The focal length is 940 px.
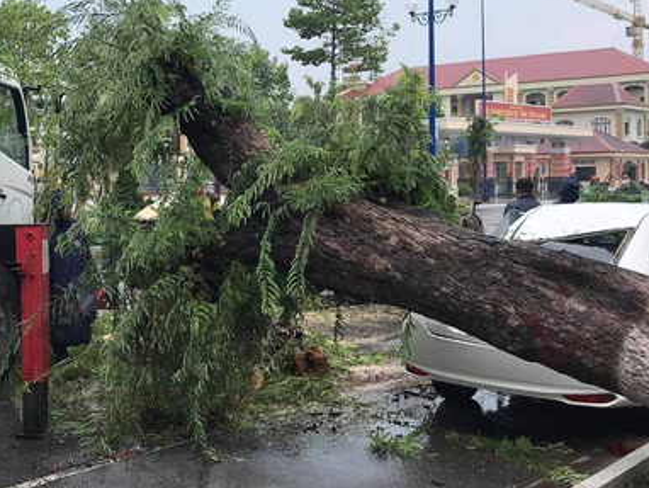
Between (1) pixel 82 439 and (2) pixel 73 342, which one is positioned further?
(2) pixel 73 342

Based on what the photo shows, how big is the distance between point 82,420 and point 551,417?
3.59m

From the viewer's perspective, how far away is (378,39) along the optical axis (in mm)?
31677

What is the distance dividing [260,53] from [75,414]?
342 centimetres

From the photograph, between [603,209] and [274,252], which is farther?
[603,209]

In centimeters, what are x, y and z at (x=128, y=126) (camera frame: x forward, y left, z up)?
(553, 116, 69)

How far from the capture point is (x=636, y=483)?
5.28m

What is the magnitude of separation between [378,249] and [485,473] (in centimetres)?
179

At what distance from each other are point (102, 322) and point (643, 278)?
3.62 metres

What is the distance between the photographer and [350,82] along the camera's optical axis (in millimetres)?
5803

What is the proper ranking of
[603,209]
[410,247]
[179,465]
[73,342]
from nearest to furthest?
[410,247]
[179,465]
[603,209]
[73,342]

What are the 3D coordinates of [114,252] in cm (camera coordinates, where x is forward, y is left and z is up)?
(579, 130, -5)

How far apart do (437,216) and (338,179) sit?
63 cm

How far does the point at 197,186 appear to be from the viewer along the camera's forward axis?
5734 millimetres

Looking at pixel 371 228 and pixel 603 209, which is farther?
pixel 603 209

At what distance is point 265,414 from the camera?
749cm

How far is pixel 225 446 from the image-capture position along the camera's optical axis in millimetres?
6570

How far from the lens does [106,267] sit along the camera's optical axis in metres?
5.77

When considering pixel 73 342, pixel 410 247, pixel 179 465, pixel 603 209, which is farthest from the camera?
pixel 73 342

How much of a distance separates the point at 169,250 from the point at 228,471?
4.91ft

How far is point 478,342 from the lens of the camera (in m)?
6.45

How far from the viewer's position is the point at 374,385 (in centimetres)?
851

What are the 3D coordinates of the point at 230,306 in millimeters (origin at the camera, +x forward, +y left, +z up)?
(5639, 565, -374)
